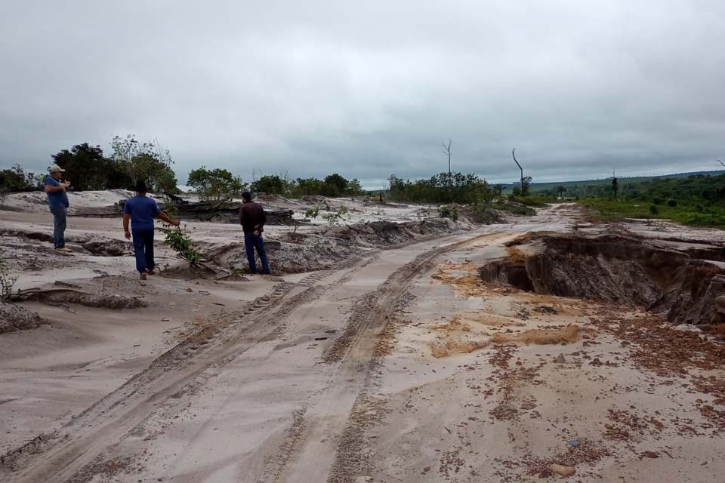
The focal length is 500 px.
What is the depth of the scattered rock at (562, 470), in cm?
285.5
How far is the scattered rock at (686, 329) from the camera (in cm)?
559.0
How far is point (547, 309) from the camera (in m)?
6.734
